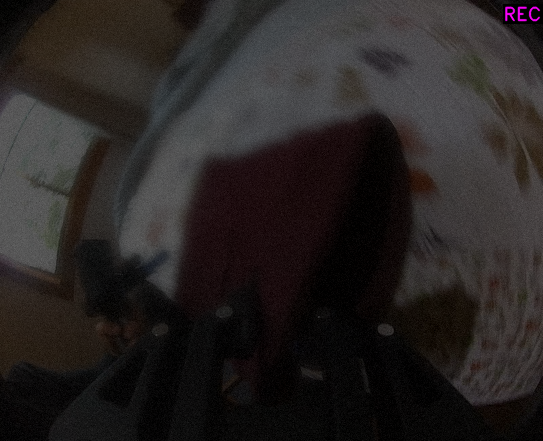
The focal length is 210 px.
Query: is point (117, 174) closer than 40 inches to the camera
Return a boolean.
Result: False
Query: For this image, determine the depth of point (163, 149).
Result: Approximately 35.1 inches
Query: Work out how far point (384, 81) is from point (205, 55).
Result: Approximately 40.6 inches
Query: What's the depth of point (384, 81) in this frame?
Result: Approximately 8.2 inches
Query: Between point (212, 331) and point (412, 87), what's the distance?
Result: Approximately 12.2 inches
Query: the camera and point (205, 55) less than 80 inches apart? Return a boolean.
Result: True
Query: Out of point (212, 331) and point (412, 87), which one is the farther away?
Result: Point (412, 87)
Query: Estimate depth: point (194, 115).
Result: Approximately 30.5 inches
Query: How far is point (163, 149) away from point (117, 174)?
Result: Approximately 35.5 inches
